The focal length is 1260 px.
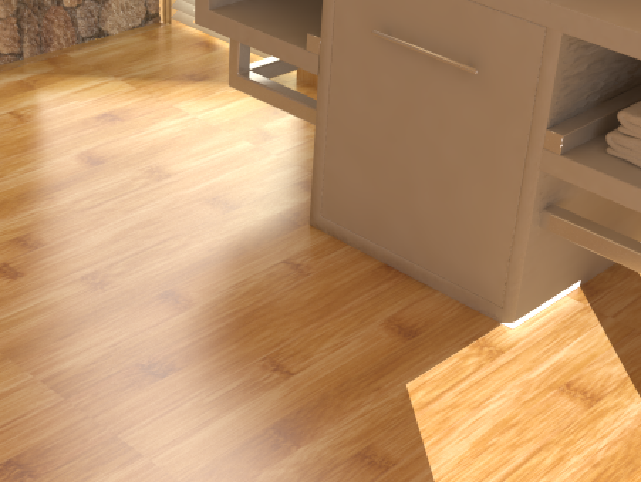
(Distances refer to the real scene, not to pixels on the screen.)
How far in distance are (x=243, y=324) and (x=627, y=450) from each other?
2.16ft

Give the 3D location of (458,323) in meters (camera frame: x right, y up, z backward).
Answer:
(0.24, -0.14, -2.15)

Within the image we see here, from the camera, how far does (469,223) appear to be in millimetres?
2130

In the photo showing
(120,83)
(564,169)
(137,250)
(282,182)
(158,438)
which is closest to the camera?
(158,438)

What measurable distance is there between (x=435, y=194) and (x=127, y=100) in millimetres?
975

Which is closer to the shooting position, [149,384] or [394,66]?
[149,384]

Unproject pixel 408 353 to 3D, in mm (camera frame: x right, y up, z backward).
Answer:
(145, -185, -2061)

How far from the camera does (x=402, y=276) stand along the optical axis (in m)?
2.27

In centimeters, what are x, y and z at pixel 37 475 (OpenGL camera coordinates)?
(-39, -33, -175)

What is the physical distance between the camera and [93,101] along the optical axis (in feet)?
9.35

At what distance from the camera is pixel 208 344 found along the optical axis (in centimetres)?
205

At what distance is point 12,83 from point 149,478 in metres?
1.42

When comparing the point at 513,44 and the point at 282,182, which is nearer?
the point at 513,44

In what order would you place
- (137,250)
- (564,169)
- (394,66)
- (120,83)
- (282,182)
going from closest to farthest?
1. (564,169)
2. (394,66)
3. (137,250)
4. (282,182)
5. (120,83)

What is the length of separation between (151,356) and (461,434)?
1.67 feet

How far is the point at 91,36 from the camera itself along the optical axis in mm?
3117

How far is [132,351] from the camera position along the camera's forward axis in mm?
2021

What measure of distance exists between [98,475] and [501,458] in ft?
1.90

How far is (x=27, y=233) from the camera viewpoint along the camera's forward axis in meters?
2.33

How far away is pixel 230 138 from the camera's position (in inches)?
107

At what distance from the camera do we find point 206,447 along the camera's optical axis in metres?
1.82

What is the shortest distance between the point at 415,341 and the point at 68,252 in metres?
0.65

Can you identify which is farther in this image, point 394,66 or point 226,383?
point 394,66
